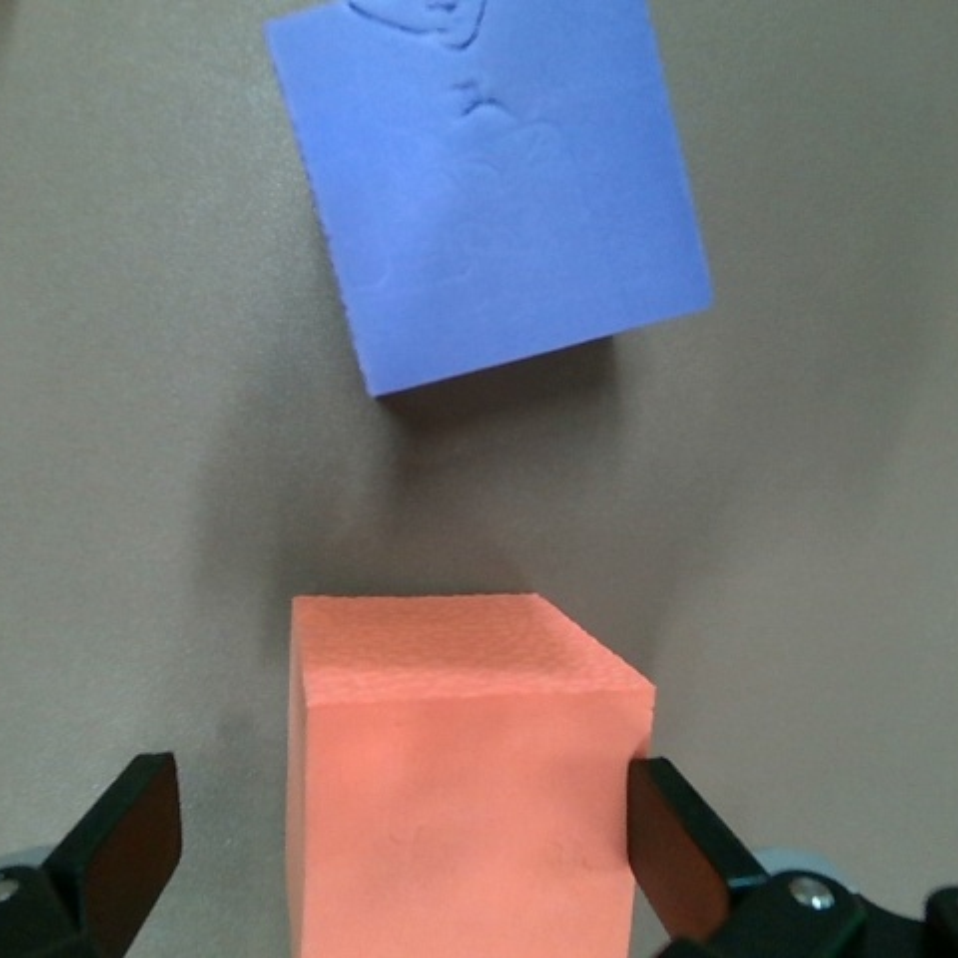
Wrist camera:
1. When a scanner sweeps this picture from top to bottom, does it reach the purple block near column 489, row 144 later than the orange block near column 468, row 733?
no
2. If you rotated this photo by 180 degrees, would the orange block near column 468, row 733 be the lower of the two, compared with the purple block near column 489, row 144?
no
